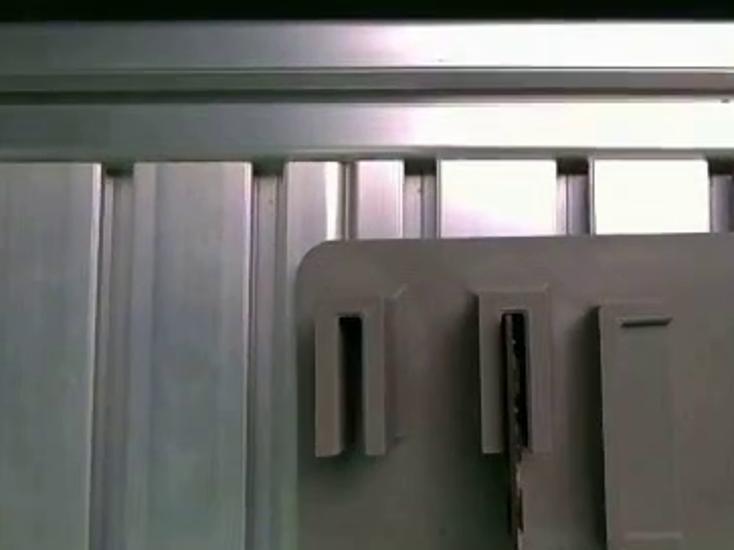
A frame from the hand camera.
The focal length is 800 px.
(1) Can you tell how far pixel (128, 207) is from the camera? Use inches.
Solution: about 8.4 inches
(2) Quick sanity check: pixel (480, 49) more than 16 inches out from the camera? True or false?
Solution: false
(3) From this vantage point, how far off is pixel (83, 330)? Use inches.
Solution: about 8.4 inches
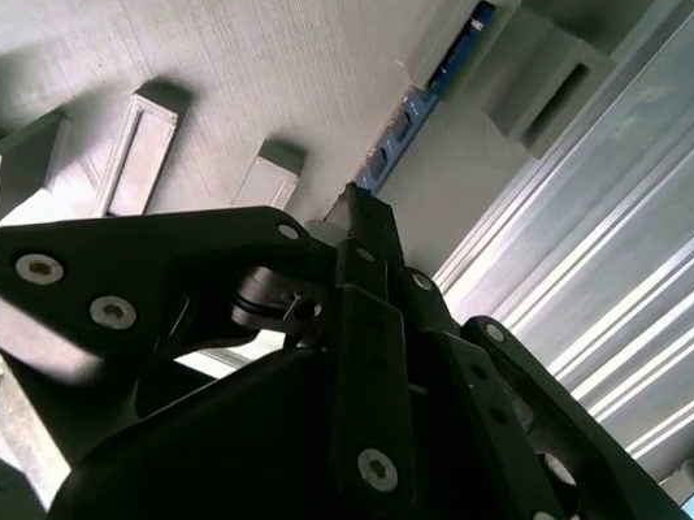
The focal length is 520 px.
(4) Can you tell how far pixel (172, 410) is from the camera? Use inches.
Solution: about 2.8 inches
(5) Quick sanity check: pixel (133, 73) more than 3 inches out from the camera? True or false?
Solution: true
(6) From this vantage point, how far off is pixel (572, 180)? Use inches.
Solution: about 8.1 inches
